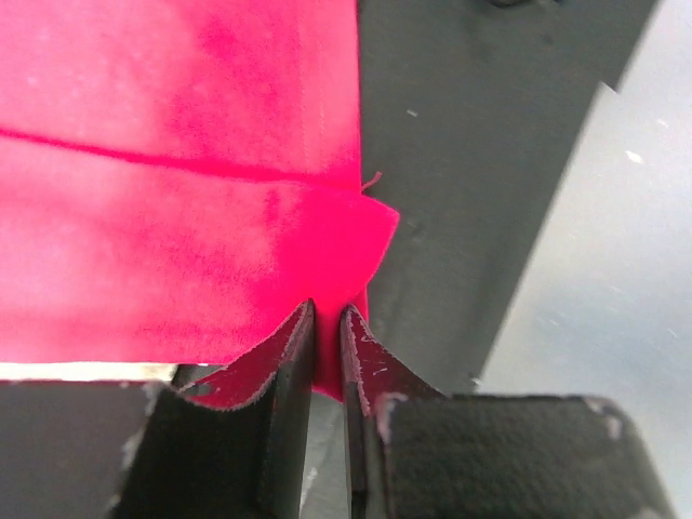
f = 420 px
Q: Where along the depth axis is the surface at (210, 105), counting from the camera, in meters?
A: The depth is 0.151 m.
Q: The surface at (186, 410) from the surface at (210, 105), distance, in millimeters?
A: My estimate is 135 mm.
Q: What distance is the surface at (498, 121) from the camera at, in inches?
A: About 7.2 in from the camera.
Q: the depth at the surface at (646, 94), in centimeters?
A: Roughly 19.8 cm.
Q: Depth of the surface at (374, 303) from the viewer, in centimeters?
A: Its depth is about 17.7 cm.
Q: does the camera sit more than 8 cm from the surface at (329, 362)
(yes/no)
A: Yes.
